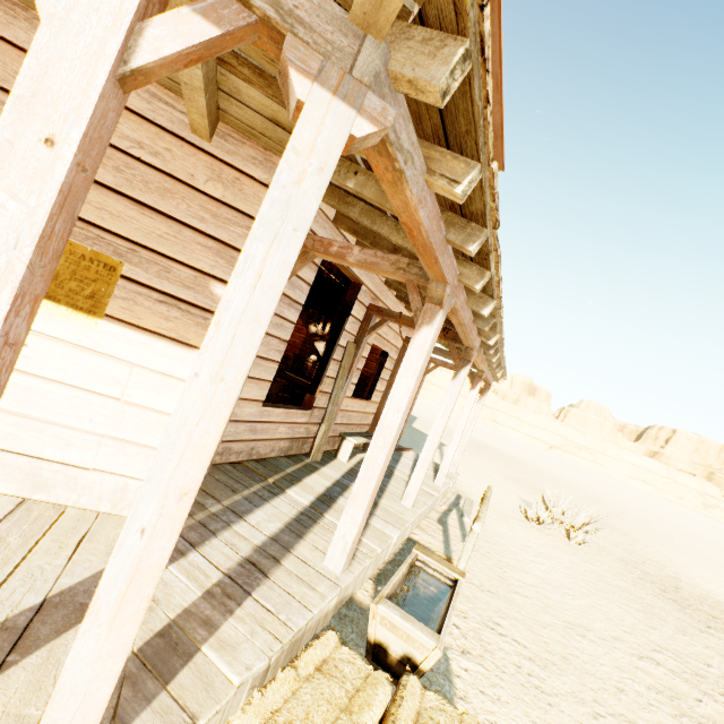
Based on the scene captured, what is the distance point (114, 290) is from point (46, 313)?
16.9 inches

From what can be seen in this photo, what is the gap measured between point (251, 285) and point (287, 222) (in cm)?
25

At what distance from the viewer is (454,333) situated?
5.65 metres

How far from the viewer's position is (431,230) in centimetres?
226

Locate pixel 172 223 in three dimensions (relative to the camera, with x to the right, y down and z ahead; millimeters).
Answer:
(-1352, -988, 2582)

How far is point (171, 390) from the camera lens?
2711 millimetres

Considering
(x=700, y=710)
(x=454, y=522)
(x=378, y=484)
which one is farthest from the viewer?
(x=454, y=522)

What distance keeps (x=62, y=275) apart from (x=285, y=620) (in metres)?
2.70

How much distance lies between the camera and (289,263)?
1.27m

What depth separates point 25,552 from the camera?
2.07 meters

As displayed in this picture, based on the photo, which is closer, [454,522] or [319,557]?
[319,557]

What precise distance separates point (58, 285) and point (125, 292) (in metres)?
0.38

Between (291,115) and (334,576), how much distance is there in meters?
3.19

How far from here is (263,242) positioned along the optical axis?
1.23m

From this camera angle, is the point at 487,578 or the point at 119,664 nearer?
the point at 119,664

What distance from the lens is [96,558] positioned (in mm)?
2232

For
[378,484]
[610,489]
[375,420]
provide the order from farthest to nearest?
1. [610,489]
2. [375,420]
3. [378,484]

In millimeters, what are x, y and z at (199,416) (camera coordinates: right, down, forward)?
(-551, 186, 1229)

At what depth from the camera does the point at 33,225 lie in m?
1.02

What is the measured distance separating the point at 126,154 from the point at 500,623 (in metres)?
5.72

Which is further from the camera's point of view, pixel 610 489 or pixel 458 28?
pixel 610 489

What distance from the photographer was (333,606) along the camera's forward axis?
3076 mm

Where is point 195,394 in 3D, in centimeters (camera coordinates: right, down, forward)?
(-56, 11, 122)
